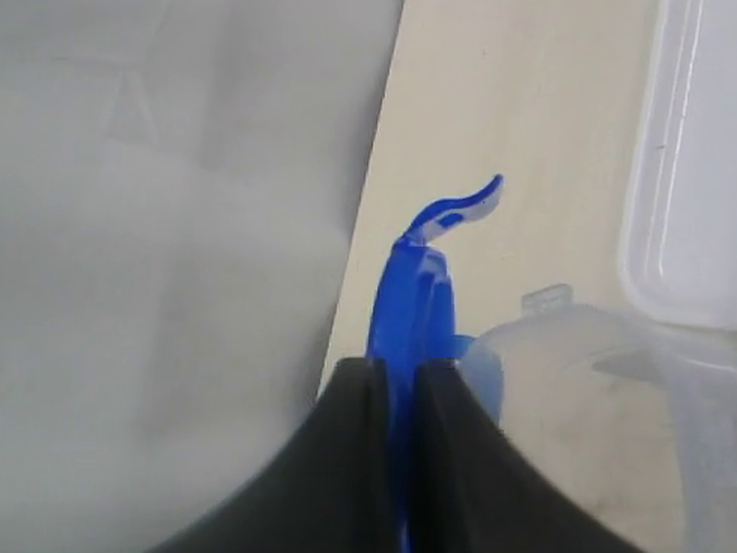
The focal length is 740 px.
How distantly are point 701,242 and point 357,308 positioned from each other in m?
0.27

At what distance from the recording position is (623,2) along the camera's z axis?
39.5 centimetres

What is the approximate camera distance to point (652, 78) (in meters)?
0.37

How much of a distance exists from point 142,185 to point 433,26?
9.11 inches

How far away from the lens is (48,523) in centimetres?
47.2

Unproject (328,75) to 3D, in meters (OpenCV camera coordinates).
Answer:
(-0.029, -0.149, 0.547)

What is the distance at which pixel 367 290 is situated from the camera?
540 mm

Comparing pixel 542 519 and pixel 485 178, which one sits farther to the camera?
pixel 485 178

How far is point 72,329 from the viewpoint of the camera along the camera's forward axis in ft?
1.54

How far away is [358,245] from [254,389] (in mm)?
129

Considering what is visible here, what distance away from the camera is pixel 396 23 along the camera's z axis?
57.0 centimetres

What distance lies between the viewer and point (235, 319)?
52.9cm

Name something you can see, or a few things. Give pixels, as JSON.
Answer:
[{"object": "clear container", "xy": [682, 435]}, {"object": "blue lid", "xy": [417, 286]}]

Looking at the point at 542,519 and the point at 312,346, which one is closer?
the point at 542,519

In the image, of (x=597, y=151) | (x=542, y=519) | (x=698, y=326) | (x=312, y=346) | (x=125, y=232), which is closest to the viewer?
(x=542, y=519)

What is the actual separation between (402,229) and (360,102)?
11.5 cm

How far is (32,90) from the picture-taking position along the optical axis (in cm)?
44.1

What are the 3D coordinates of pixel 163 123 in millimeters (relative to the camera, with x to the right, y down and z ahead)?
(-132, -99, 484)
